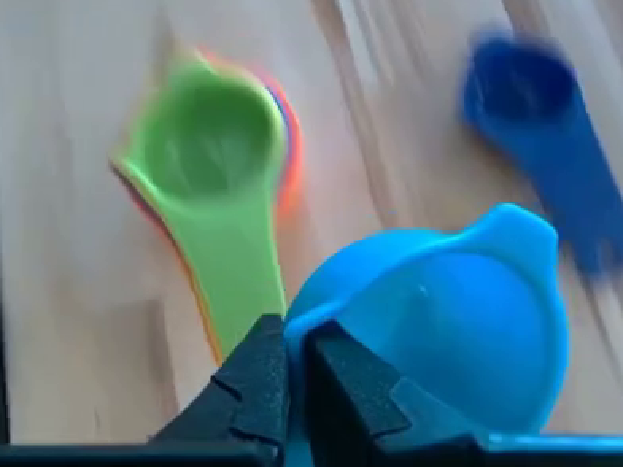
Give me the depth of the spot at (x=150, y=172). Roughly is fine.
Estimated at 22 centimeters.

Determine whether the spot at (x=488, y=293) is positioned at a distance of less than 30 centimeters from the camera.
Yes

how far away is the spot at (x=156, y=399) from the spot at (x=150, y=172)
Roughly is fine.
My estimate is 12 centimeters.

